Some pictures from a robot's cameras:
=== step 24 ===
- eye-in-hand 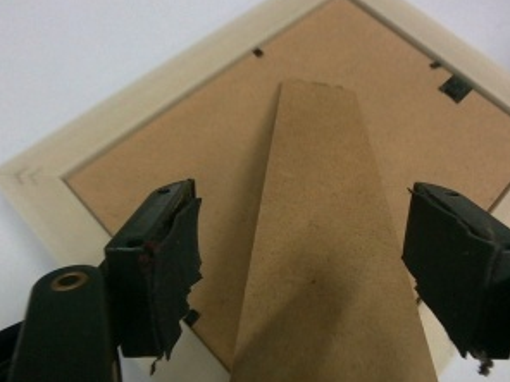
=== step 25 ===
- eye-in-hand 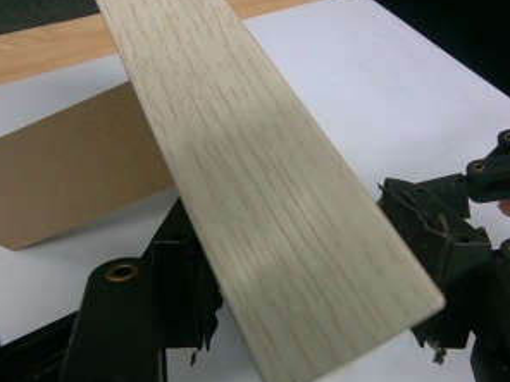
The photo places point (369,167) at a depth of 12.1 inches.
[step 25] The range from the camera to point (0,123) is 11.3 inches.
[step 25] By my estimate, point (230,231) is 3.1 inches from the camera.
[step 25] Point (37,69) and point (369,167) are 12.4 inches apart.
